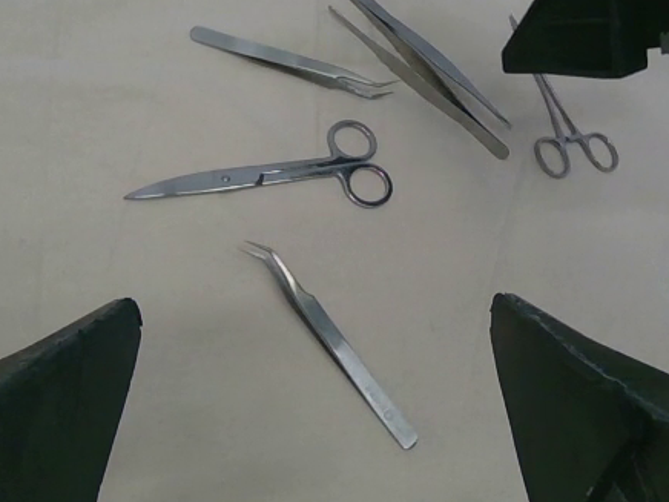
Quick one: depth of the spot at pixel (355, 330) (metres)? Leave out the unit.
0.29
Could you estimate how far the spot at pixel (447, 459) is from the camera (metres)? Leave out the unit.
0.28
So how far away from us is the spot at pixel (573, 318) in this picture (metres)? Leave out the unit.
0.33
Could you tell me how far apart the spot at pixel (639, 79) and the spot at pixel (355, 330) really are (metres)? Leave out the unit.
0.30
in the picture how much farther away the spot at pixel (342, 100) is than the spot at pixel (583, 373)
(Unit: metres) Leave out the unit.
0.24
depth from camera for the spot at pixel (639, 79)
(Unit: metres) Leave out the unit.
0.42
From the spot at pixel (573, 318), how far is the spot at pixel (583, 373) (metres)? Leave out the unit.
0.25
Range to the spot at pixel (427, 82) (metres)? Leave out the unit.
0.36
